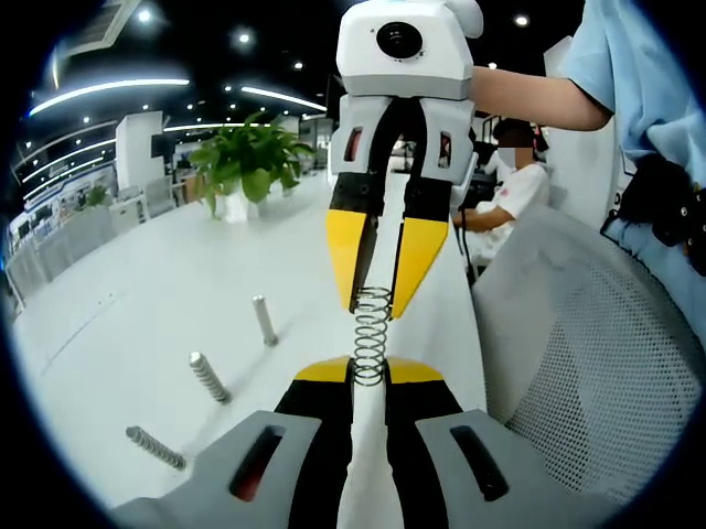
Question: Give me the range from the camera to the surface at 249,105. Use millimeters.
Answer: The depth is 4232mm.

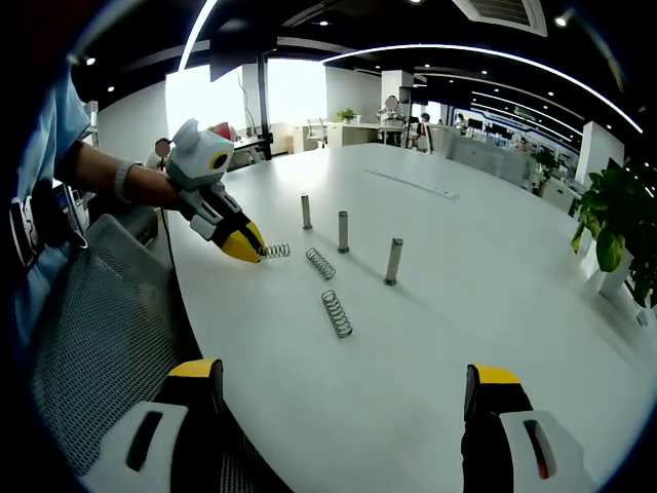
Question: Give me the range from the camera to the surface at 369,443. Use millimeters.
Answer: The depth is 116mm.

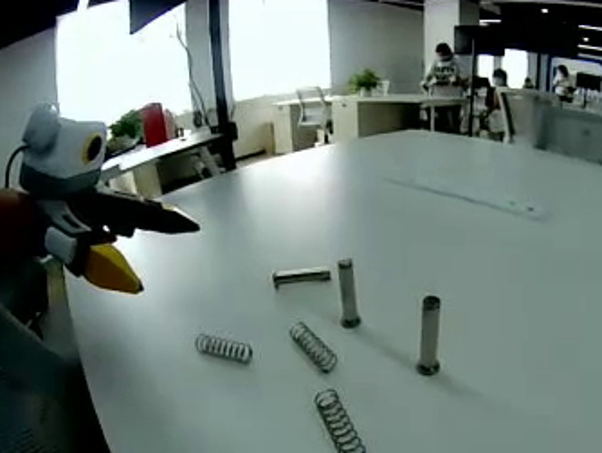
Question: Give me the range from the camera to the surface at 246,351. Use millimeters.
Answer: The depth is 288mm.

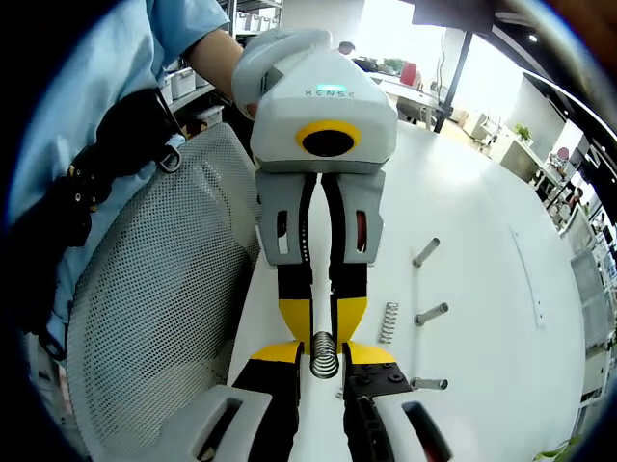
Question: Give me the range from the camera to the surface at 489,196. Use millimeters.
Answer: The depth is 427mm.

